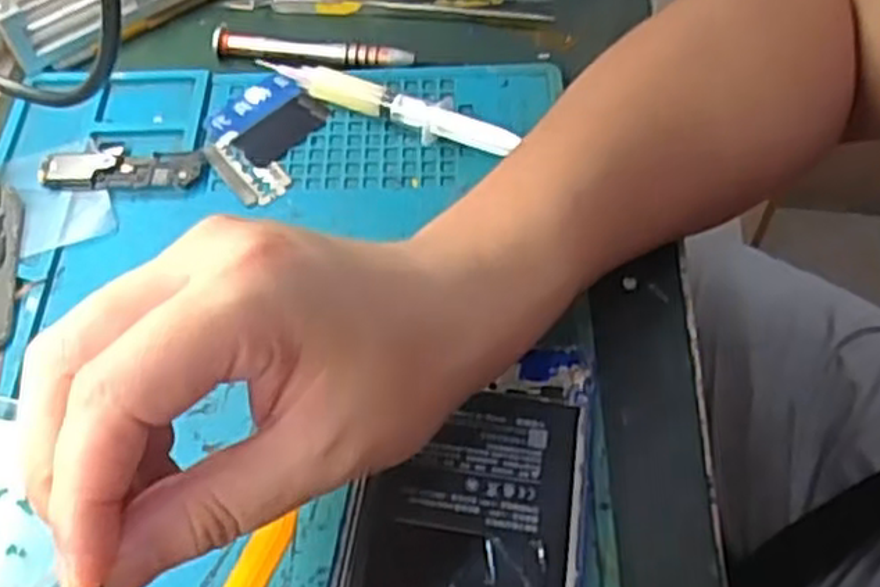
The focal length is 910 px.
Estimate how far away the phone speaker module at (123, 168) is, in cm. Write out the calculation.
Edge pixels: (41, 165), (208, 169)
Actual span across the view ≈ 7.0 cm
Span in the image = √((208 - 41)² + (169 - 165)²) = 167 px
Distance = focal length × actual span / span in the image = 910 × 7.0 / 167 = 38.1 cm
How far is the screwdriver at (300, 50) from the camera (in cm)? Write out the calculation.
Edge pixels: (212, 42), (413, 61)
Actual span across the view ≈ 9.5 cm
Span in the image = √((413 - 212)² + (61 - 42)²) = 202 px
Distance = focal length × actual span / span in the image = 910 × 9.5 / 202 = 42.8 cm
